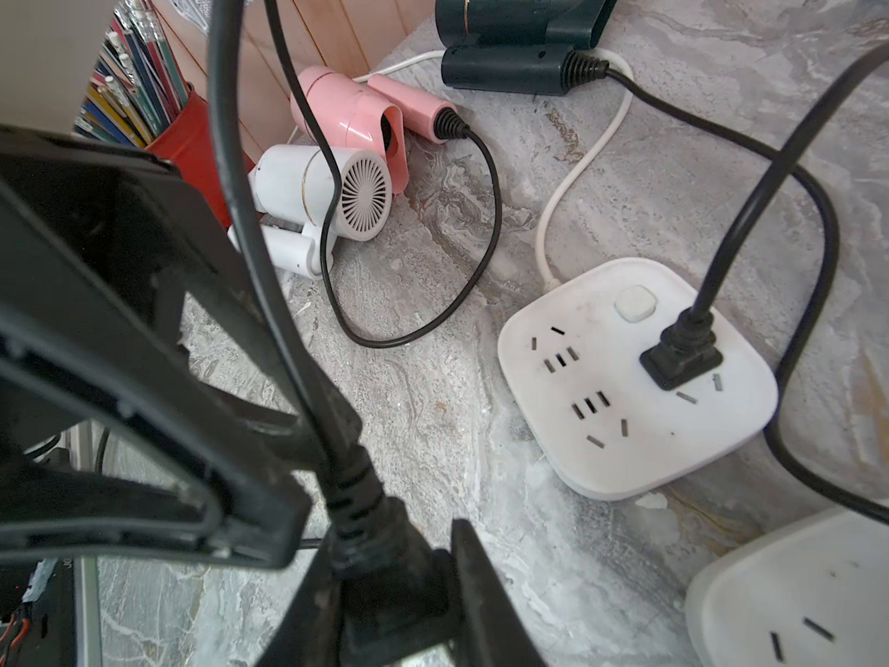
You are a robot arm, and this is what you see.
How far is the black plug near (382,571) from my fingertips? 0.03 m
